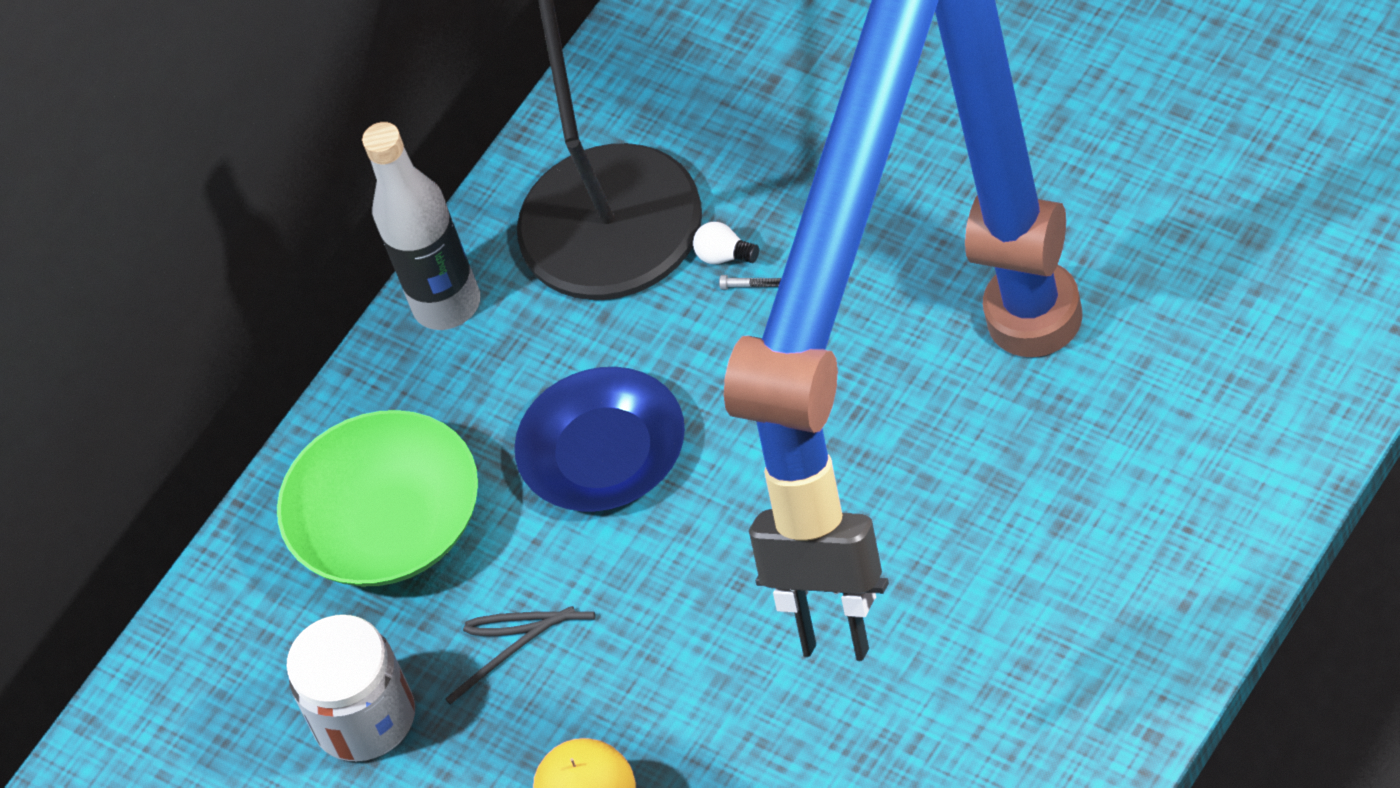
estimated 3D distance, the bulb at [722, 245] to the spot at [412, 119] (m)	0.4
the spot at [1006, 609] → the jar at [350, 688] length (m)	0.5
the bulb at [722, 245] camera depth (m)	4.0
lens-to-bolt at [747, 282] distance (m)	4.0
the spot at [1006, 609] depth (m)	3.8
